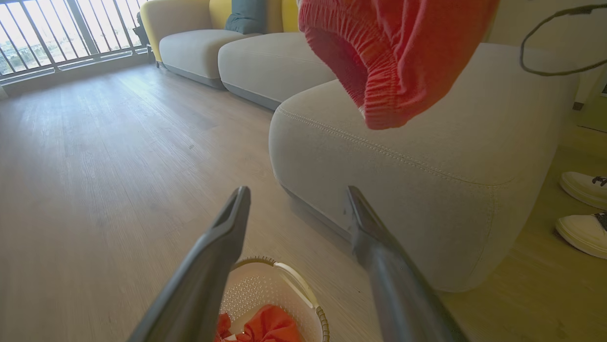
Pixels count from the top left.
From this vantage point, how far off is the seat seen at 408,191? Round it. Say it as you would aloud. thirty-nine centimetres
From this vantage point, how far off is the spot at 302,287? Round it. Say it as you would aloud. forty-one centimetres
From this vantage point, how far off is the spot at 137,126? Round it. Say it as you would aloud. one hundred thirty-six centimetres
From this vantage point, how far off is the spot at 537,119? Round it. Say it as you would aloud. forty-four centimetres
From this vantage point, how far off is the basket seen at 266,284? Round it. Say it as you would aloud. fifty centimetres
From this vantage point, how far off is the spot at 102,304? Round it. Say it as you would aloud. fifty-six centimetres
